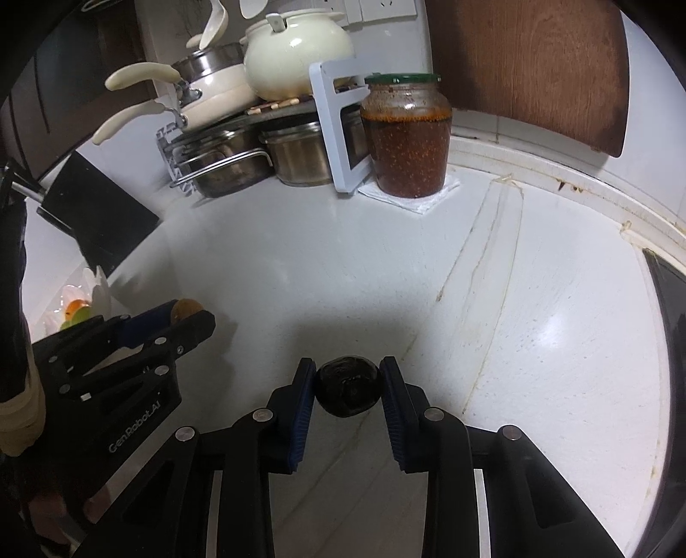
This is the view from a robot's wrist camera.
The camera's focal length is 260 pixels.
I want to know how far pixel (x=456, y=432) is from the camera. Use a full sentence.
From the lens, pixel (x=456, y=432) is about 6.7 centimeters away.
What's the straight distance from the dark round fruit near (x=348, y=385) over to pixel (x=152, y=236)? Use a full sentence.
The estimated distance from pixel (x=152, y=236) to the dark round fruit near (x=348, y=385) is 46.7 centimeters.
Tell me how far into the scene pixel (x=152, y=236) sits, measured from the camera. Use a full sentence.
The camera is separated from pixel (x=152, y=236) by 37.5 centimeters.
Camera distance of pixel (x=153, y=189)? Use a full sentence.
The distance from the camera to pixel (x=153, y=189) comes out to 42.9 centimeters.
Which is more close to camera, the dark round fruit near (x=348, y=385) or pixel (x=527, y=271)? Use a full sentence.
Of the dark round fruit near (x=348, y=385) and pixel (x=527, y=271), the camera is closer to the dark round fruit near (x=348, y=385).
